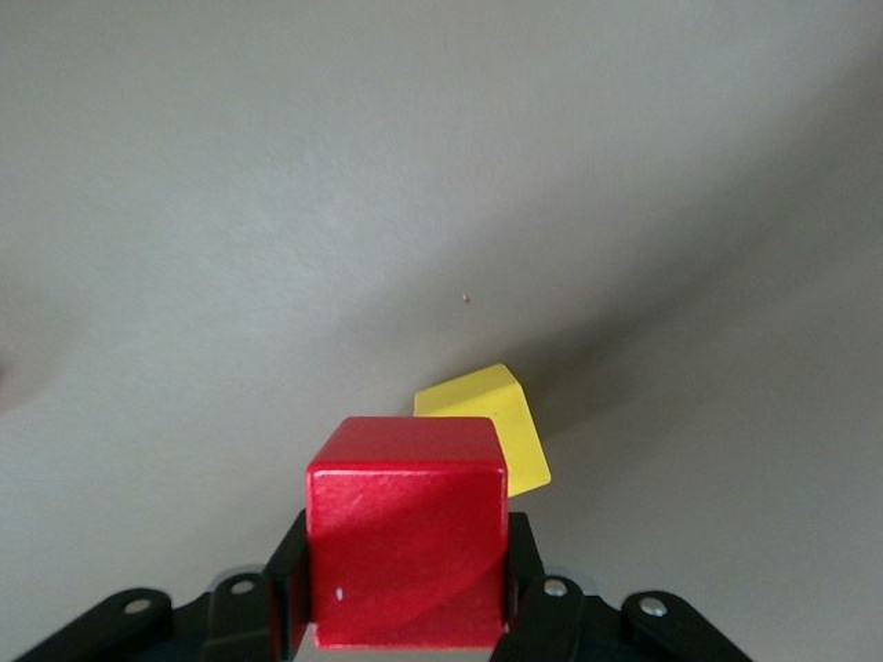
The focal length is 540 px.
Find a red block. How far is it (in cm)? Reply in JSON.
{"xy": [406, 531], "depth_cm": 13.4}
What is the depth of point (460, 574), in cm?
13.4
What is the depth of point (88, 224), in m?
0.267
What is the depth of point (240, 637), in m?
0.092
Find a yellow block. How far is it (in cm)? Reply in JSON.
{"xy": [519, 430], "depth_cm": 24.1}
